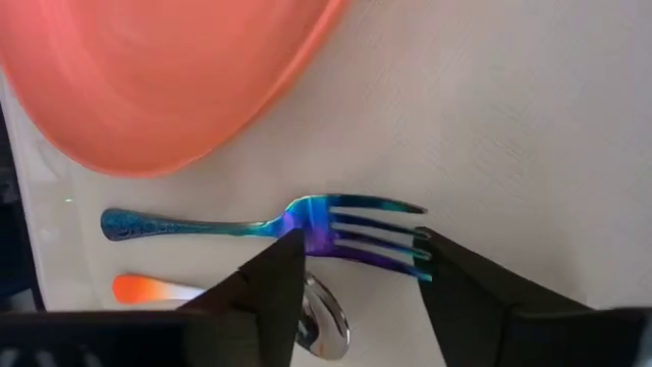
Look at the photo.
Input: Which one's nearer, the spot at pixel (549, 292) or the plate at (153, 71)?
Output: spot at pixel (549, 292)
Input: From this vantage point, how far off is the tray at (489, 122) (cm)? Leave out the unit.
Output: 10
Input: What is the Euclidean distance between the tray at (489, 122) and the plate at (153, 71) (cm)? Leave out the unit.
Output: 15
Input: Work out which of the spot at pixel (161, 46) and the spot at pixel (387, 66) is closer to the camera.
Output: spot at pixel (387, 66)
Input: What's the distance to the spot at pixel (425, 175) from the camera position (cm)? Leave out the unit.
Output: 11
Input: How far away does the spot at pixel (411, 326) sit from the point where this was shot (cm)? Leave out the unit.
Output: 12
